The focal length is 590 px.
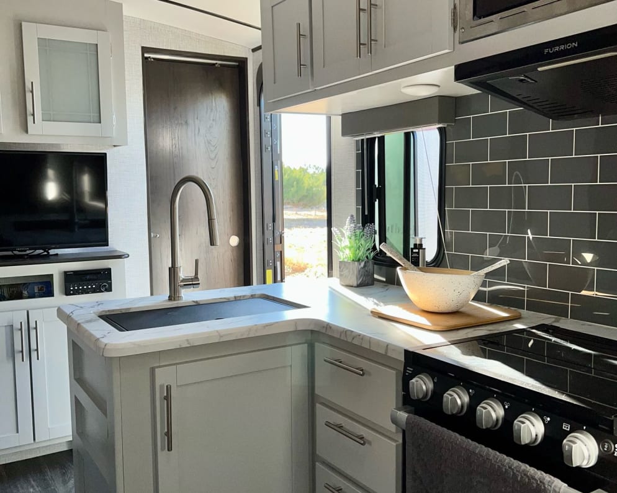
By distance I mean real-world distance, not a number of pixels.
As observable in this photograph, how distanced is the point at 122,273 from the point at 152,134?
3.32 ft

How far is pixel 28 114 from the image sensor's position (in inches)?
123

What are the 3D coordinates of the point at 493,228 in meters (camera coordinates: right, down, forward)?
(0.68, -0.07, 2.18)

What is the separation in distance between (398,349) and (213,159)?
2.76 m

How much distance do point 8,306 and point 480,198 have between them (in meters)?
2.40

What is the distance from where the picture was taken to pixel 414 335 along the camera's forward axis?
69.4 inches

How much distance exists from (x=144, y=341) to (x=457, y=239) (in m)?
1.27

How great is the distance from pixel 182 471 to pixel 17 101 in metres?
2.28

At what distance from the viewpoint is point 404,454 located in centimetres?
168

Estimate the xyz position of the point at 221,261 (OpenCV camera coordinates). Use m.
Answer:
(-0.62, 0.11, 4.18)

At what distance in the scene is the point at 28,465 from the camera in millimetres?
3129

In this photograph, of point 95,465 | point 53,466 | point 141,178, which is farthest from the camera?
point 141,178

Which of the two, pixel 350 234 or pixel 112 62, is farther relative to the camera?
pixel 112 62

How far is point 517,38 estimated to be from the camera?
4.95 ft

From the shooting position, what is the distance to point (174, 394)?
1.80m

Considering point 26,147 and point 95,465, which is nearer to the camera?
point 95,465

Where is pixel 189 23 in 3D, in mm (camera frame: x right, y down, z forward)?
(-746, -1403, 3697)

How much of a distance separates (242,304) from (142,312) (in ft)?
1.26

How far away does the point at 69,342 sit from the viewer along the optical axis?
220 cm

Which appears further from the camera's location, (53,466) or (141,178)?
(141,178)

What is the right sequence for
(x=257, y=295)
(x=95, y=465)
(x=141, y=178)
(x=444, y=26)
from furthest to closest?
(x=141, y=178), (x=257, y=295), (x=95, y=465), (x=444, y=26)

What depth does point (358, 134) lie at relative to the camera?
2.70 metres

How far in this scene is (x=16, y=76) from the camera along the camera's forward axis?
3.13m
